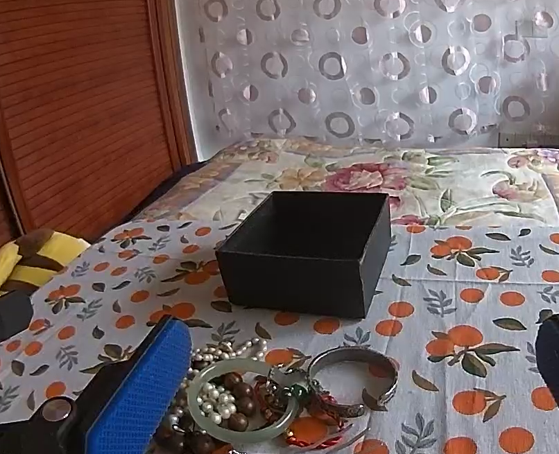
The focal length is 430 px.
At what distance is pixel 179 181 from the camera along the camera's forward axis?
1.395 metres

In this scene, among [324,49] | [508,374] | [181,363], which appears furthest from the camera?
[324,49]

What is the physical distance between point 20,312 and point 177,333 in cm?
11.3

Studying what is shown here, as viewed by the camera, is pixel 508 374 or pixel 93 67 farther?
pixel 93 67

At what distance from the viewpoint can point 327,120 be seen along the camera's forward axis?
2264 mm

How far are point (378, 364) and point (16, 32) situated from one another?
3.484 ft

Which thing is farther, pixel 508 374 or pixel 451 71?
pixel 451 71

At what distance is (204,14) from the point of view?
220.6 cm

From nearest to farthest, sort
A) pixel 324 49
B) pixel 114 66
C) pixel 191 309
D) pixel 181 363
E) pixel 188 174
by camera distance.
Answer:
pixel 181 363, pixel 191 309, pixel 114 66, pixel 188 174, pixel 324 49

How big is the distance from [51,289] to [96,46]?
2.992 ft

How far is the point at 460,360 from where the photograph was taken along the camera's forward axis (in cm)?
27.3

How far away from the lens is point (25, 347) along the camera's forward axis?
36.6 centimetres

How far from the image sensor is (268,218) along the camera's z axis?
0.449 meters

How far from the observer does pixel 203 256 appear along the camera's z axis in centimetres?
47.8

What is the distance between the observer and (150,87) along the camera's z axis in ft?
4.511

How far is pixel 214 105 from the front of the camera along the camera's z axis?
2442 millimetres

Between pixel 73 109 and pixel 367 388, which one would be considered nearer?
pixel 367 388

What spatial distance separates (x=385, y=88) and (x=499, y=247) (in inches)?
73.74

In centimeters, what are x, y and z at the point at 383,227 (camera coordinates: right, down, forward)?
(9.5, 0.0, 38.3)

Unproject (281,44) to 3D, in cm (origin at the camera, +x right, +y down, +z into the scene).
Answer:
(-1.4, -97.4, 214.9)

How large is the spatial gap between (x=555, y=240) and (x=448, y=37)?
6.009 feet

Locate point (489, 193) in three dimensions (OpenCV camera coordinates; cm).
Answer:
(57.1, -8.8, 106.8)

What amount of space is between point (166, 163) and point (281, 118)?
102.5 centimetres
